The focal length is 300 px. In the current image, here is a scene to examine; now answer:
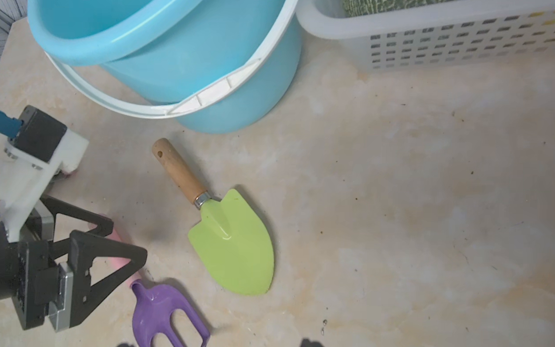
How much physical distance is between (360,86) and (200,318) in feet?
0.85

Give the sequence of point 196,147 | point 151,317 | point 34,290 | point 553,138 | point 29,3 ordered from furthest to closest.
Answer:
1. point 196,147
2. point 151,317
3. point 553,138
4. point 29,3
5. point 34,290

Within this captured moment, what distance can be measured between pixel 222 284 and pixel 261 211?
0.247 feet

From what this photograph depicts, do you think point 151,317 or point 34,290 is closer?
point 34,290

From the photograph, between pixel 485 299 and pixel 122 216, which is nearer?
pixel 485 299

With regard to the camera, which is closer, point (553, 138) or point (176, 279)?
point (553, 138)

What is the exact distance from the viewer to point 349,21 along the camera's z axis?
0.677 feet

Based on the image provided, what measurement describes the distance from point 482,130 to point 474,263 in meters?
0.10

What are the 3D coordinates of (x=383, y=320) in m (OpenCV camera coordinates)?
(0.077, 0.104, 0.245)

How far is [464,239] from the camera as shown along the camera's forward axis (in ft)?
0.82

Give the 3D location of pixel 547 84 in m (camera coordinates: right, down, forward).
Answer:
(0.192, -0.061, 0.265)

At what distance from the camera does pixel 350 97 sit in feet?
1.00

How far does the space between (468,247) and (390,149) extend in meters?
0.09

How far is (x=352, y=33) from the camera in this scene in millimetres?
205

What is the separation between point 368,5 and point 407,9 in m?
0.04

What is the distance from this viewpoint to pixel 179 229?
0.31m

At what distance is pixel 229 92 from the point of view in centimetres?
22.2

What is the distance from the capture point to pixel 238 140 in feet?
1.06

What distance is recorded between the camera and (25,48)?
530 millimetres

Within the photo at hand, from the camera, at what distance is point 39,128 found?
18.2cm

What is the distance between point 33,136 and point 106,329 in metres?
0.23

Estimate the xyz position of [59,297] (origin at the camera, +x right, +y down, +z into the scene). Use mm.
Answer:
(-161, 86, 192)

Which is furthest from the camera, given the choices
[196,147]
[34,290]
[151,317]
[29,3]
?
[196,147]
